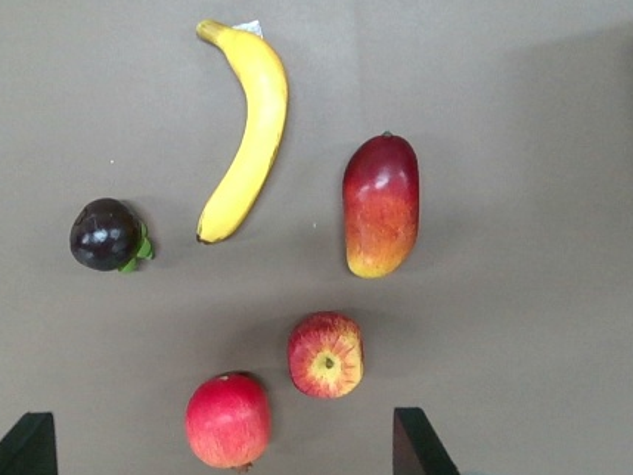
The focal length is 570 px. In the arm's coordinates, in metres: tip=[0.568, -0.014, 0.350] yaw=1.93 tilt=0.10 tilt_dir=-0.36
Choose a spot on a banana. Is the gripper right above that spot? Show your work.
Banana: at (247, 134)
Spot straight below the gripper: (278, 211)
Error right in the picture ≈ -0.024 m
Error up in the picture ≈ 0.071 m
Picture right, in the arm's axes = (cos(yaw), sin(yaw)) = (cos(1.93), sin(1.93)) = (-0.352, 0.936)
Picture up, in the arm's axes = (-sin(yaw), cos(yaw)) = (-0.936, -0.352)
Move = error right × picture right + error up × picture up = -0.024 × (-0.352, 0.936) + 0.071 × (-0.936, -0.352) = (-0.058, -0.047) m
New position = tip + move = (0.568, -0.014) + (-0.058, -0.047) = (0.510, -0.061) m
Length of the move = √((-0.058)² + (-0.047)²) = 0.075 m
Lined up (within 0.02 m)? 0.075 ≥ 0.02, so no
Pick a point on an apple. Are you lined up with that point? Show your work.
Apple: at (328, 354)
Spot straight below the gripper: (278, 211)
Error right in the picture ≈ 0.042 m
Error up in the picture ≈ -0.109 m
Picture right, in the arm's axes = (cos(yaw), sin(yaw)) = (cos(1.93), sin(1.93)) = (-0.352, 0.936)
Picture up, in the arm's axes = (-sin(yaw), cos(yaw)) = (-0.936, -0.352)
Move = error right × picture right + error up × picture up = 0.042 × (-0.352, 0.936) + (-0.109) × (-0.936, -0.352) = (0.087, 0.078) m
New position = tip + move = (0.568, -0.014) + (0.087, 0.078) = (0.655, 0.064) m
Length of the move = √(0.087² + 0.078²) = 0.117 m
Lined up (within 0.02 m)? 0.117 ≥ 0.02, so no
